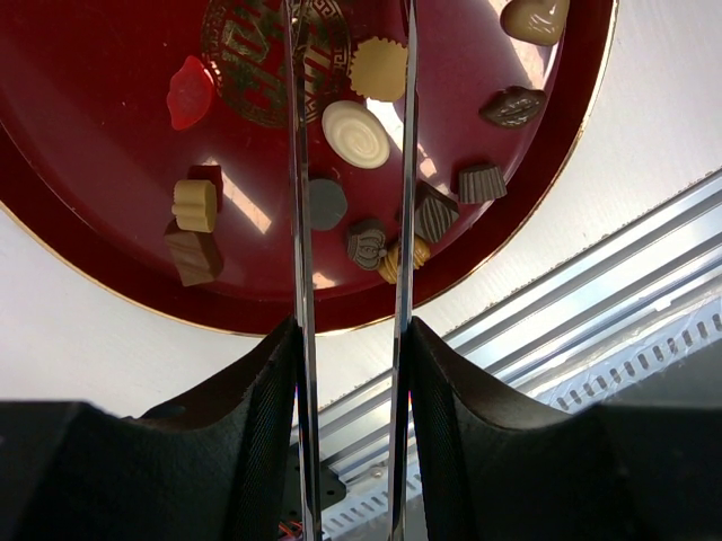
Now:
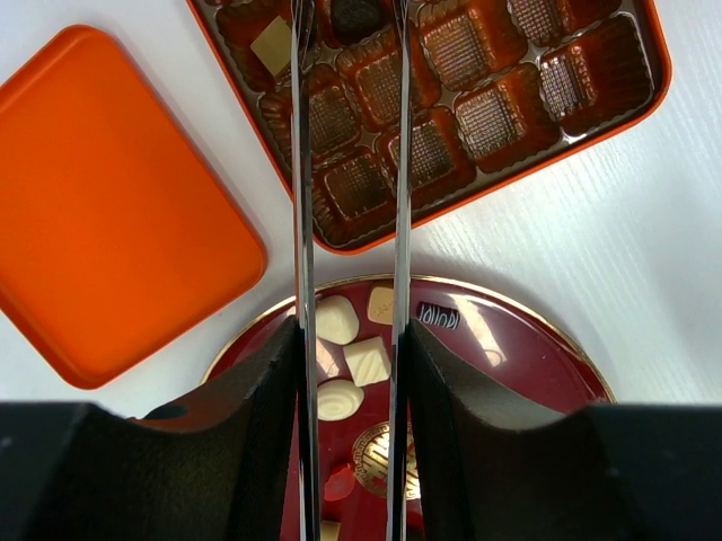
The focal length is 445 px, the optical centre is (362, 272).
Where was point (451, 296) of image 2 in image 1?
out of view
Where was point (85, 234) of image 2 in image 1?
out of view
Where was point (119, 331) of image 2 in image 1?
out of view
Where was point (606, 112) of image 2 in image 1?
out of view
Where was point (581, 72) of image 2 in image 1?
out of view
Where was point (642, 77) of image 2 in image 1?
out of view
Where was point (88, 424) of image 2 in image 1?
on the gripper
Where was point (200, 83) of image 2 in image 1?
out of view
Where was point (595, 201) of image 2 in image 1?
out of view
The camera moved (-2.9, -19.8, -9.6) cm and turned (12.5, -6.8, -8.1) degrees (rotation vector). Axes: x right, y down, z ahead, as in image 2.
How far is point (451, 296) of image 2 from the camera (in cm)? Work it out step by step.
Match in image 1: out of view, so can't triangulate
Depth by eye ≈ 28.4 cm
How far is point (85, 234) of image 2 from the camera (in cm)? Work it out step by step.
Match in image 1: out of view, so can't triangulate
Depth by eye ≈ 29.9 cm
